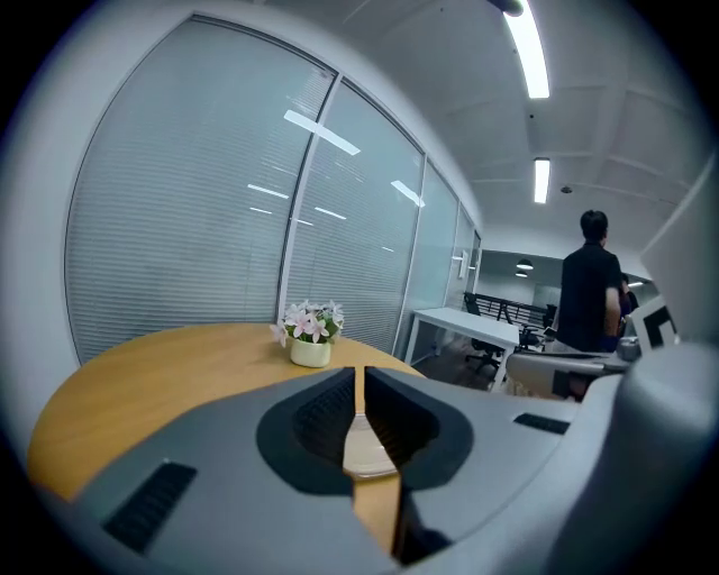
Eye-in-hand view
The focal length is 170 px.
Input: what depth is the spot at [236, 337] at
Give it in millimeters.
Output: 522 millimeters
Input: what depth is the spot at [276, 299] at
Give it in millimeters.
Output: 795 millimeters
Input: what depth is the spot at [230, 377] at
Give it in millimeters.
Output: 327 millimeters
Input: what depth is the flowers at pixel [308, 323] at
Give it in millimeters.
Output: 447 millimeters
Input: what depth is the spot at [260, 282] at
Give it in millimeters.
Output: 726 millimeters
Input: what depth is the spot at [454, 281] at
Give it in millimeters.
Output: 2405 millimeters
